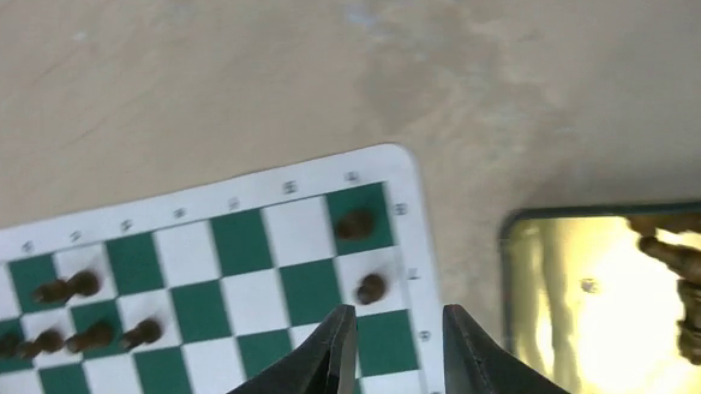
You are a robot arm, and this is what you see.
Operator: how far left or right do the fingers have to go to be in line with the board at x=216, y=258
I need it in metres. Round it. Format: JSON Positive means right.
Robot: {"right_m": -0.11}
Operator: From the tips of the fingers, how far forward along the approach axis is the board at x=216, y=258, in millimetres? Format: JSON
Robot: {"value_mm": 118}
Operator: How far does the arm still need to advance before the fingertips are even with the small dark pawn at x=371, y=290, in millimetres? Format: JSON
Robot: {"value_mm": 91}
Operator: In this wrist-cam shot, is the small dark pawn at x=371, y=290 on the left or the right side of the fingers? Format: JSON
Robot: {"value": "left"}
